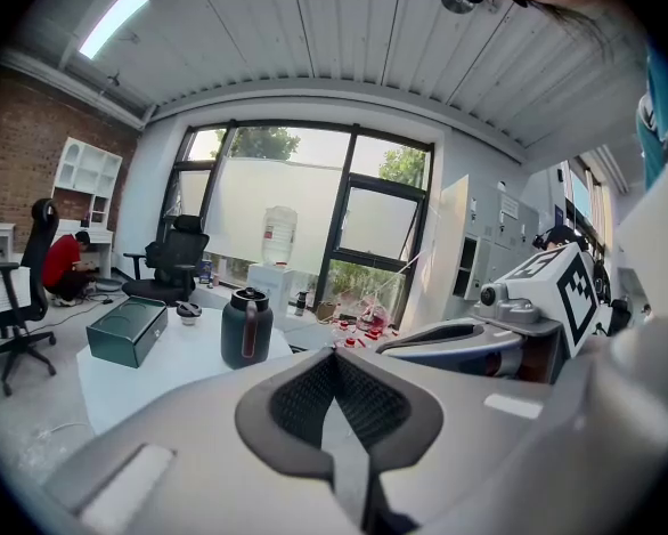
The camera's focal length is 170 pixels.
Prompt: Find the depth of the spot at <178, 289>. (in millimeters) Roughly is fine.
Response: approximately 1156 mm

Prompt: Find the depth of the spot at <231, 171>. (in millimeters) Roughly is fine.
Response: approximately 1805 mm

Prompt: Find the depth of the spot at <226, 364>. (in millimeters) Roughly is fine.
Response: approximately 377 mm

